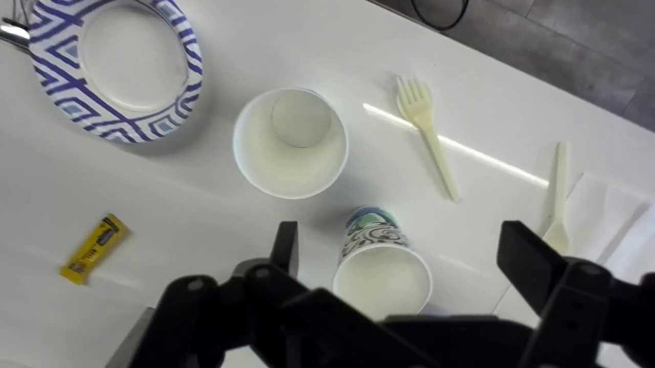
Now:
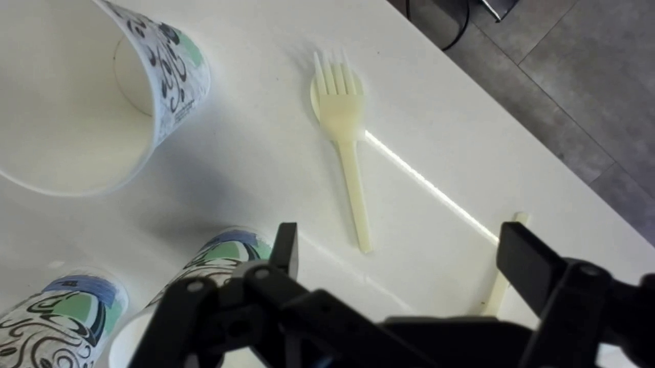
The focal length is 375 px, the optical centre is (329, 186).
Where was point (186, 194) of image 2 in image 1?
[326, 193]
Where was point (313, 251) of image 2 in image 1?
[419, 209]
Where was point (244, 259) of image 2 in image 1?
[384, 221]
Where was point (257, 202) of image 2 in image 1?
[374, 185]
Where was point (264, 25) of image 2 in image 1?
[358, 70]
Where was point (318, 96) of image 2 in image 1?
[402, 104]
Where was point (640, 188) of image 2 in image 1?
out of view
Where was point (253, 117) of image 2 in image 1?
[361, 130]
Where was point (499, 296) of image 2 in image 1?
[561, 206]
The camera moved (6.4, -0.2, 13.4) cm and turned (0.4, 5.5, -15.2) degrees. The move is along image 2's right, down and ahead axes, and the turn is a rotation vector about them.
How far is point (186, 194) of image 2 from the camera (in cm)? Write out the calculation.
Same point in image 1: (326, 193)
Lens distortion: small
Corrected for the turn = (326, 193) rotated by (-0.4, -5.5, 15.2) degrees = (288, 190)
Disparity in x = 288 − 186 = 102 px
Pixels from centre = 288 − 329 = -41 px
Depth = (focal length × move right − pixels from centre × move ahead) ÷ disparity = (375 × 6.4 − (-41) × 13.4) ÷ 102 = (2400 − (-549.4)) ÷ 102 = 2949.4 ÷ 102 = 28.9 cm
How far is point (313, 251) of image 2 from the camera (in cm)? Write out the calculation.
Same point in image 1: (419, 209)
Lens distortion: small
Corrected for the turn = (419, 209) rotated by (-0.4, -5.5, 15.2) degrees = (373, 229)
Disparity in x = 373 − 313 = 60 px
Pixels from centre = 373 − 329 = 44 px
Depth = (focal length × move right − pixels from centre × move ahead) ÷ disparity = (375 × 6.4 − 44 × 13.4) ÷ 60 = (2400 − 589.6) ÷ 60 = 1810.4 ÷ 60 = 30.2 cm
